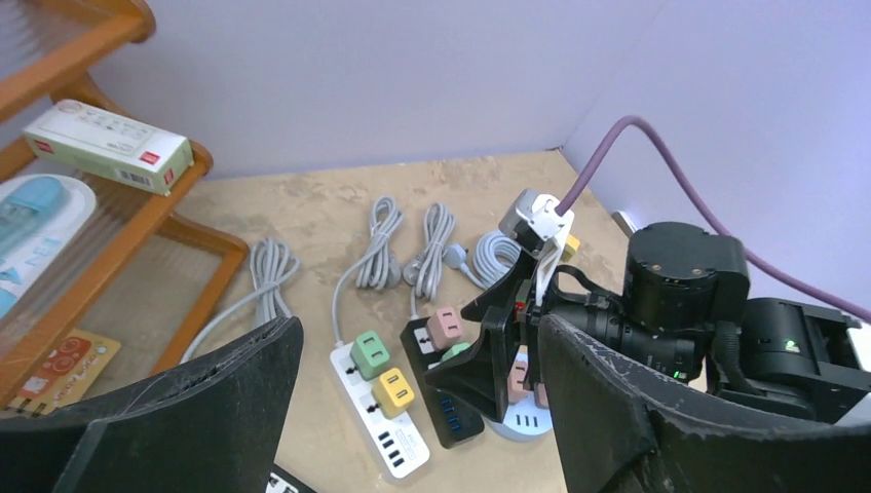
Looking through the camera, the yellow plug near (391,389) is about 18.2 inches away.
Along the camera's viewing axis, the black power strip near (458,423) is 20.3 inches out.
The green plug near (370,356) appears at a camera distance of 18.7 inches.
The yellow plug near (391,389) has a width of 1.6 inches.
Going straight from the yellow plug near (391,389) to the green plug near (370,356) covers 1.6 inches.
